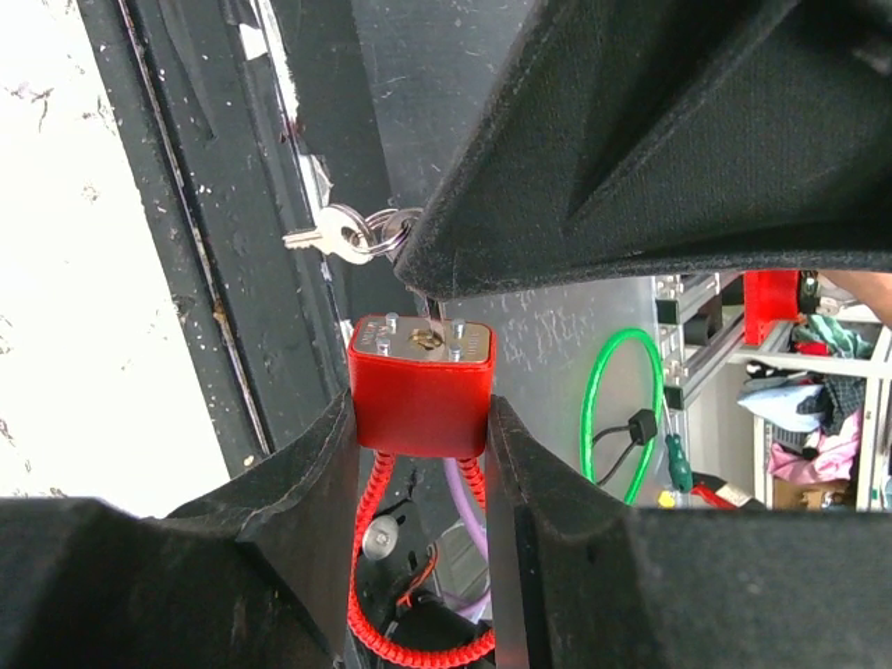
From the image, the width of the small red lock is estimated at 3 cm.
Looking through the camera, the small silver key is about 12 cm away.
